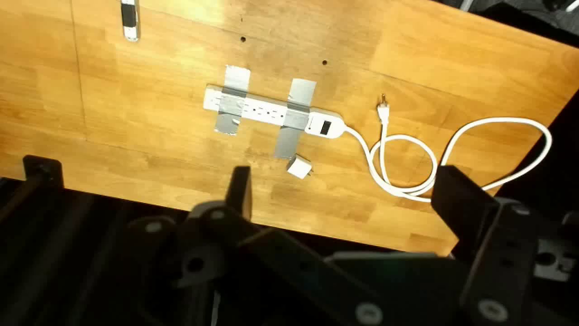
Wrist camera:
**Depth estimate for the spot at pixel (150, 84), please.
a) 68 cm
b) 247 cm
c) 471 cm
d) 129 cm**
a

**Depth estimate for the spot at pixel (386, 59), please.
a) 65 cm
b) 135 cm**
a

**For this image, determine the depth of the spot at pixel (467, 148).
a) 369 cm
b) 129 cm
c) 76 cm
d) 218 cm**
c

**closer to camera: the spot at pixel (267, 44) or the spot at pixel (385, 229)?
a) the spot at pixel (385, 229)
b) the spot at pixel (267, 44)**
b

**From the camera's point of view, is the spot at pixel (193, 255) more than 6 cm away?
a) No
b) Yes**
b

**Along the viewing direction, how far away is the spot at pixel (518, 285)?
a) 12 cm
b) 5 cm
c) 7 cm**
c

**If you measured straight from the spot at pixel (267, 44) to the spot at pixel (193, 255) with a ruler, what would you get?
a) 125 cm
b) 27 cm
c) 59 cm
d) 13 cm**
c

